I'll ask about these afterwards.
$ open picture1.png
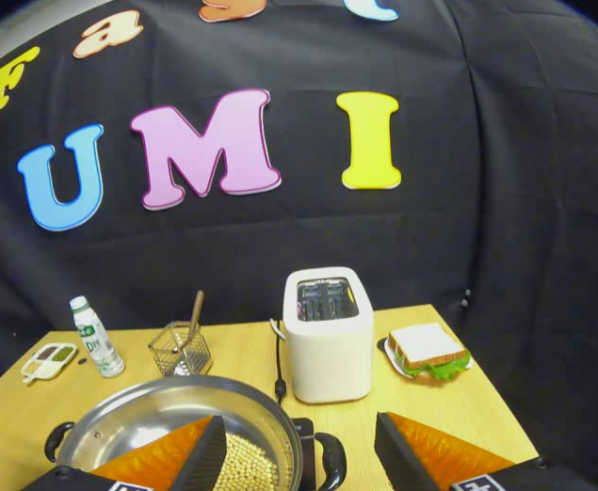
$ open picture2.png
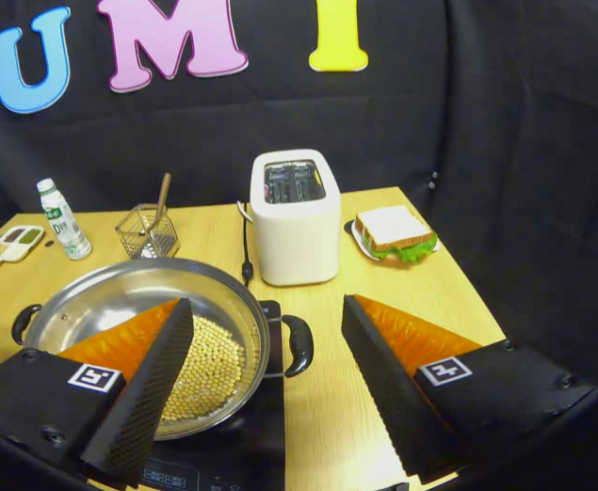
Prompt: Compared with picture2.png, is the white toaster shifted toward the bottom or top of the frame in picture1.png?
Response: Bottom

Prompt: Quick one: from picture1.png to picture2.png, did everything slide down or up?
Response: Up

